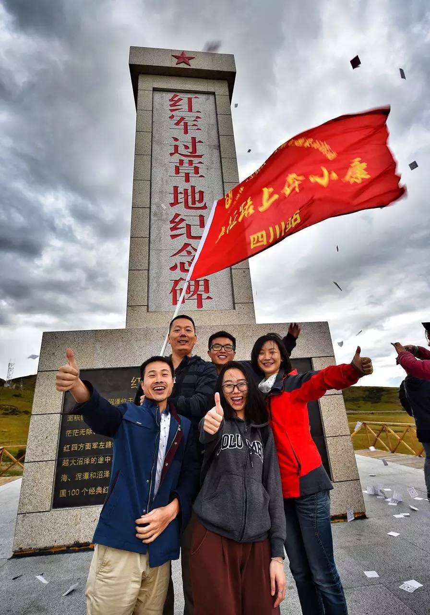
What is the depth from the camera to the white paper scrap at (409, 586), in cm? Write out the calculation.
Edge pixels: (399, 587), (422, 584)
Real span parallel to the image plane ≈ 21.9 cm
Apparent span = sqrt((422 - 399)^2 + (587 - 584)^2) = 23 px
Focal length ≈ 300 px
Distance from the camera = focal length * real span / apparent span = 300 * 21.9 / 23 = 285.7 cm
